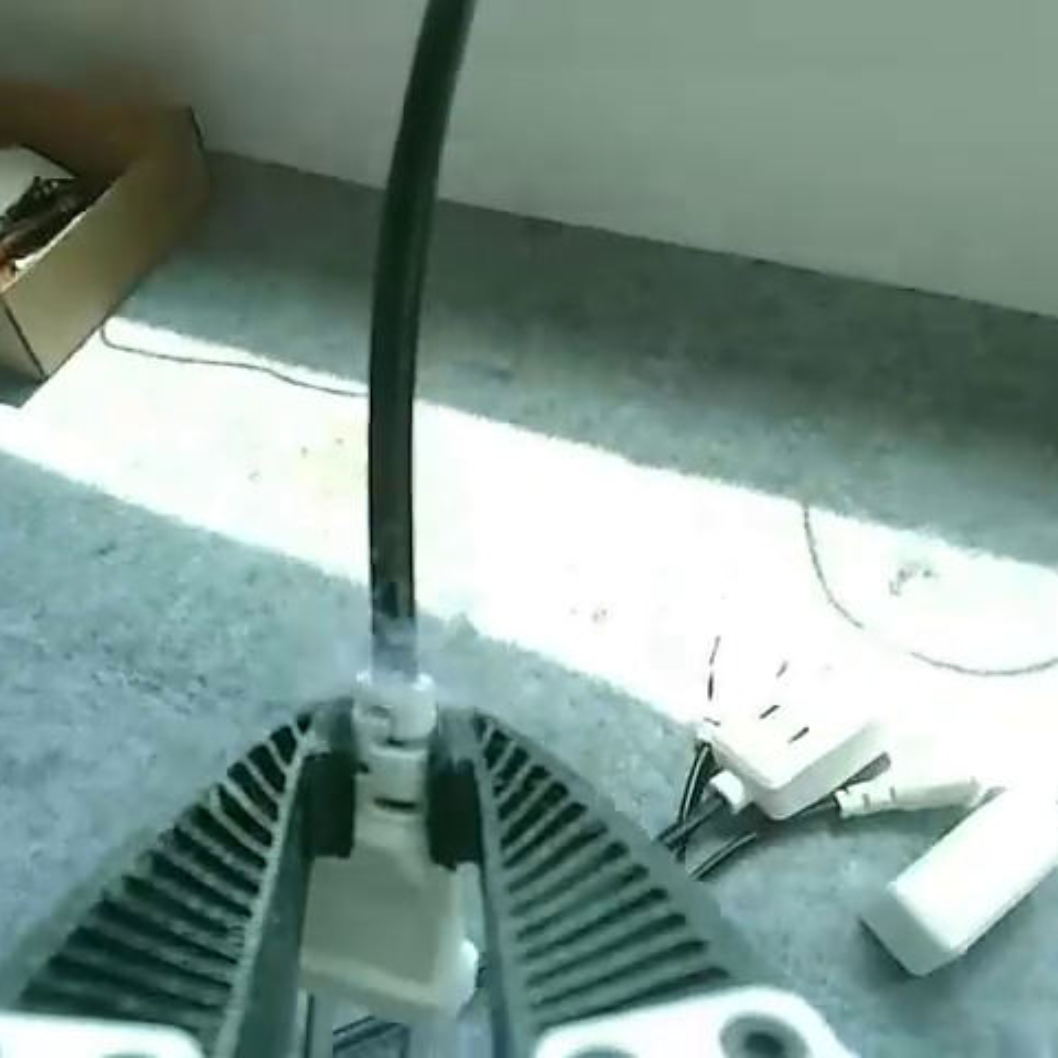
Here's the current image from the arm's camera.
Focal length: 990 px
Cropping away the half of the image with the white plug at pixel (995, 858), which half would be kept, right or left?
=> Left
Is there more horizontal room between the white plug and the left edge of the photo than between it and the right edge?
=> Yes
